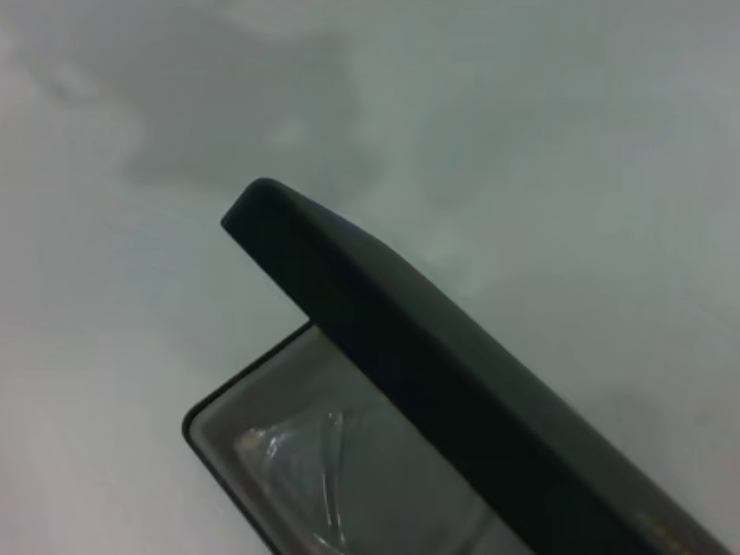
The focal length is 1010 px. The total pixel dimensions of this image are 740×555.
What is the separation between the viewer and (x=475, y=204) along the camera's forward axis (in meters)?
0.320

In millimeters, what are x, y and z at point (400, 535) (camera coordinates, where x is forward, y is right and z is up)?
(261, 8, -67)

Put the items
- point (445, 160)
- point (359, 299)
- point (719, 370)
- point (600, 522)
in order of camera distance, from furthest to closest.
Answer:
point (445, 160)
point (719, 370)
point (359, 299)
point (600, 522)

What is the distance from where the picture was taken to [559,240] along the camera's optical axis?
30.6 centimetres

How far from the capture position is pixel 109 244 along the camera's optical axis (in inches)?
13.37

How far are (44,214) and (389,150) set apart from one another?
0.119m

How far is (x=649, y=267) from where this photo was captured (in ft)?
0.967

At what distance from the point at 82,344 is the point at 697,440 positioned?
18.4 centimetres

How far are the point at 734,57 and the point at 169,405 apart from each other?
215mm

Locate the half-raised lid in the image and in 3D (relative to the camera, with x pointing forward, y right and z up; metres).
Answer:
(519, 439), at (0.183, 0.027, -0.029)

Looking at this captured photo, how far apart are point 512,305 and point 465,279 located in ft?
0.057

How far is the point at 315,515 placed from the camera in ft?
0.879

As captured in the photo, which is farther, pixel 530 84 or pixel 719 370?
pixel 530 84

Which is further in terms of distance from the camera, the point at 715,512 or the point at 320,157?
the point at 320,157

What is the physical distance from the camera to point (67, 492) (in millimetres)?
288

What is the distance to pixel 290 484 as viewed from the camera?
274 millimetres

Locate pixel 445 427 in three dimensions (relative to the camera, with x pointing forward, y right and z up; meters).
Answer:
(0.193, 0.015, -0.029)

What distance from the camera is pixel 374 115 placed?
13.82 inches
